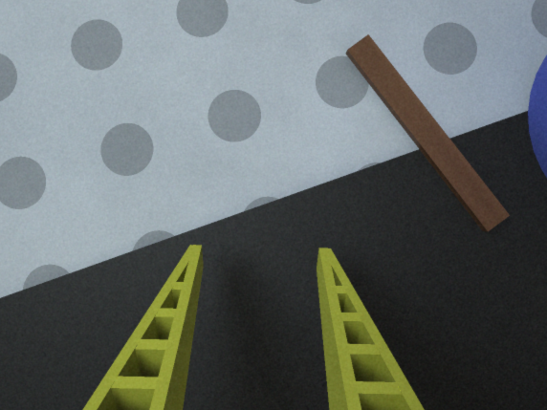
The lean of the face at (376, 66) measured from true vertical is 90 degrees.
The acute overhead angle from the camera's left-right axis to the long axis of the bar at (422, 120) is 54 degrees.
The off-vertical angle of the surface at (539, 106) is 0 degrees.
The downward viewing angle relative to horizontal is 88 degrees.
